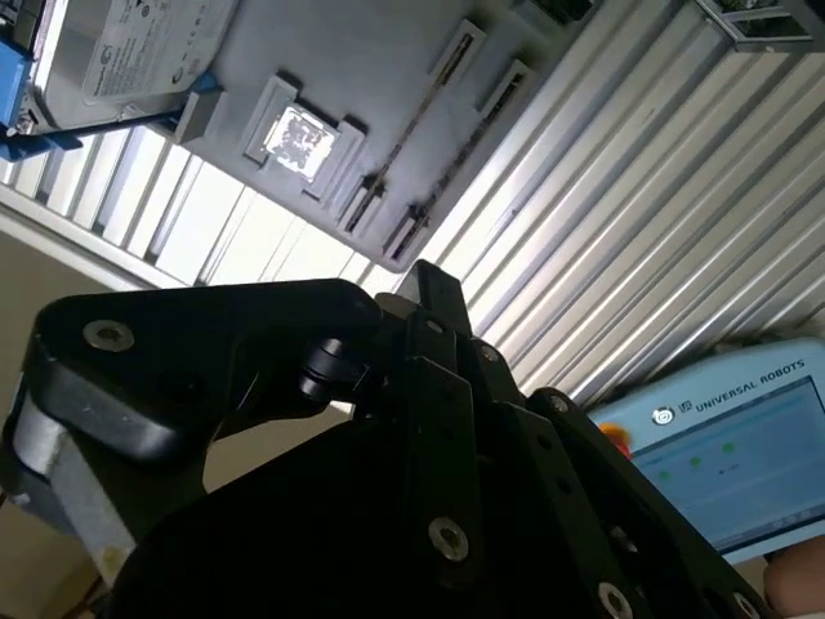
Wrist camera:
the processor chip at pixel (x=299, y=142) est. width = 0.036m.
the processor chip at pixel (x=299, y=142) camera depth = 0.315m.
